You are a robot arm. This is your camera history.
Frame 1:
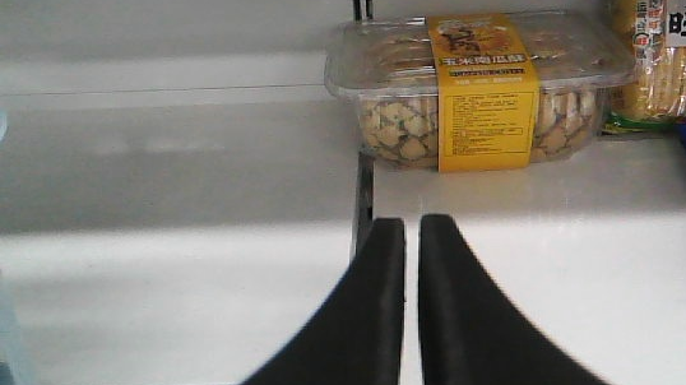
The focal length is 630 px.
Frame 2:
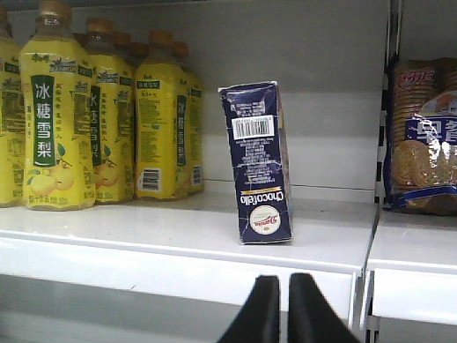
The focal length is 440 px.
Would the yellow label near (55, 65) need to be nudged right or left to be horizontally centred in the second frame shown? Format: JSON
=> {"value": "right"}
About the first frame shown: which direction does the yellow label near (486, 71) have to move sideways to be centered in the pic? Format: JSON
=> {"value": "left"}
